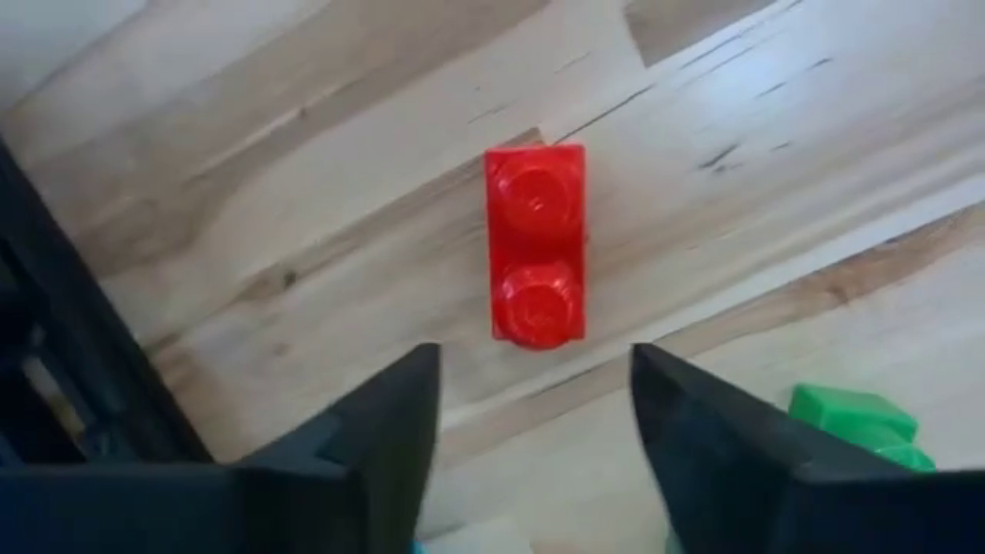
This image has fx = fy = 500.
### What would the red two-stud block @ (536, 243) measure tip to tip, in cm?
around 5.7 cm

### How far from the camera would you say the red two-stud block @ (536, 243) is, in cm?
About 14.2 cm.

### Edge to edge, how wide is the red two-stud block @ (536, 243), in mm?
roughly 29 mm

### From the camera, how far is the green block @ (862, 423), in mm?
About 163 mm.

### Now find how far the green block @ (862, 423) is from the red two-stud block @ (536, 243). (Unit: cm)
Around 12.6 cm, point to point.

